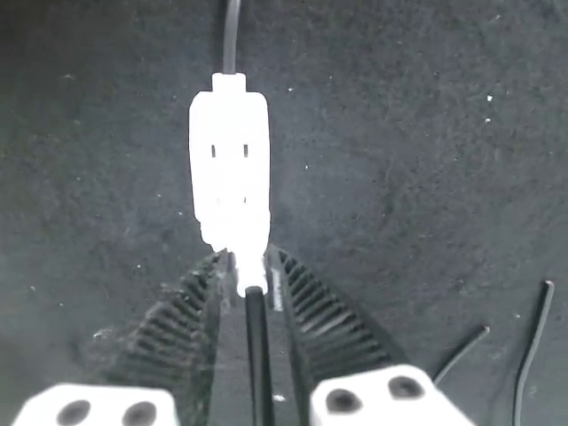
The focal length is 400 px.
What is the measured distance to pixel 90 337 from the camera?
0.678 feet

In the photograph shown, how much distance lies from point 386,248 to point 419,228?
18mm

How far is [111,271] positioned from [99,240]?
0.054 feet

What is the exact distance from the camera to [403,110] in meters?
0.161

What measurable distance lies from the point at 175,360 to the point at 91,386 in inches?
0.63

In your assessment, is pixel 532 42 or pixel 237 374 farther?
pixel 237 374

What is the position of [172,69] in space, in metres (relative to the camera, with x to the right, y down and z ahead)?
(-0.040, -0.052, 0.151)

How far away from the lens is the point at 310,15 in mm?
145

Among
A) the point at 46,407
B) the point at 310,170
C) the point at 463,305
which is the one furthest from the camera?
the point at 463,305

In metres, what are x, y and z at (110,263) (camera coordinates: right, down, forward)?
(-0.078, 0.026, 0.187)

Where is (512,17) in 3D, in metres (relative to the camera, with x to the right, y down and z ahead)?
(0.085, -0.070, 0.147)

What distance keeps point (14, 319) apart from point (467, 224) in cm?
22.3

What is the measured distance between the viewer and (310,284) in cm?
10.9

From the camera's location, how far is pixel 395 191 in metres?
0.177

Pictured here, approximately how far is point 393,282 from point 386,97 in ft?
0.300

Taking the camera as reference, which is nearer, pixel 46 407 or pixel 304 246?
pixel 46 407

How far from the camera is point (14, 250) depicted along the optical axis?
0.182m

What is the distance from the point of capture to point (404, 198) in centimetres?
17.9

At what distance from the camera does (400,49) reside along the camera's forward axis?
0.151 meters

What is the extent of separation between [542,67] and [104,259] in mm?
201

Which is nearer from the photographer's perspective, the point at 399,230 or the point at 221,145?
the point at 221,145

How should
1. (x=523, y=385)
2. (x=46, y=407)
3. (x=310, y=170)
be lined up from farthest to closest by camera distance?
(x=523, y=385) > (x=310, y=170) > (x=46, y=407)

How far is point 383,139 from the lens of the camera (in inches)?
6.56
